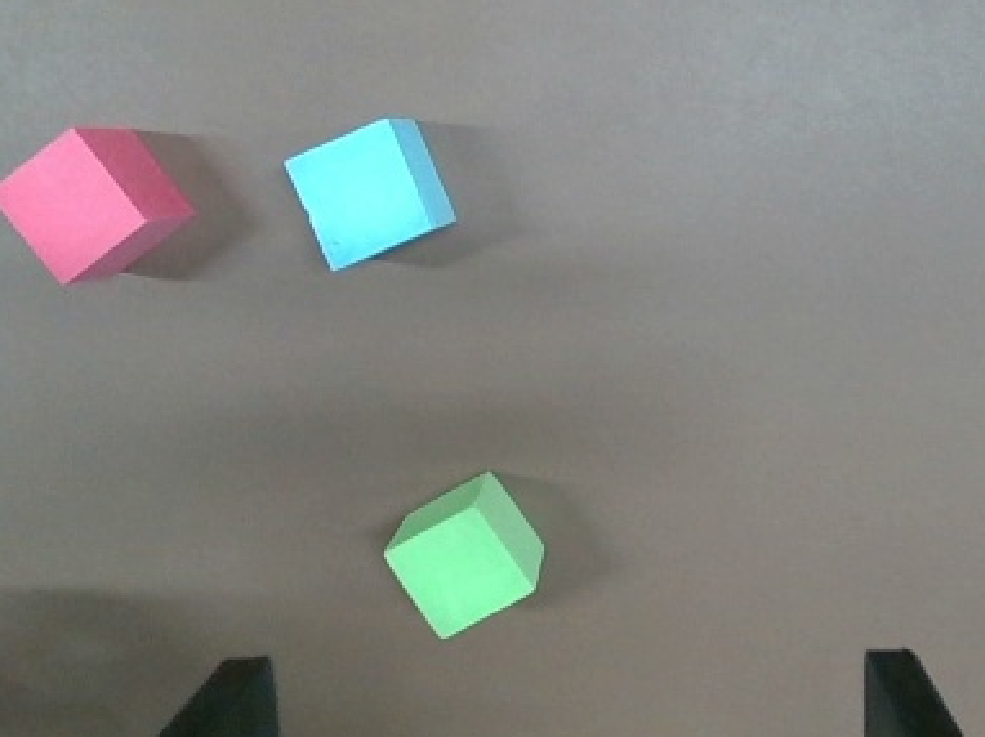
1. A point further along the ray from the light blue matte cube near column 367, row 184 past the pink block near column 94, row 202 lies on which side of the pink block near column 94, row 202, right or left?
left
2. Suppose a light puff of air blows the pink block near column 94, row 202 slightly toward the camera's left. Do the pink block near column 94, row 202 and the green block near column 465, row 555 end up closer together or further apart?
further apart
